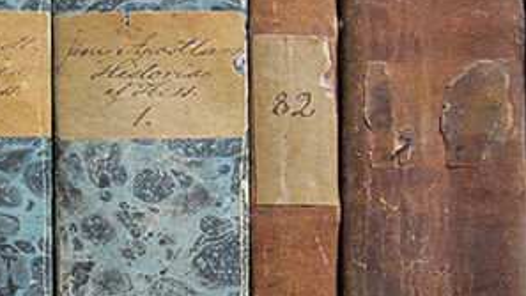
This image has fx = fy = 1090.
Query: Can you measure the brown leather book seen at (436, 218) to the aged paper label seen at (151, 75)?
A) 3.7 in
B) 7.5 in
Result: A)
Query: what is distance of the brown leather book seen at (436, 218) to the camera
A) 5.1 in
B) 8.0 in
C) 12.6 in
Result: C)
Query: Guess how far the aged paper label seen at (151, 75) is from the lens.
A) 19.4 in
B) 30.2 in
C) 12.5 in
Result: C)
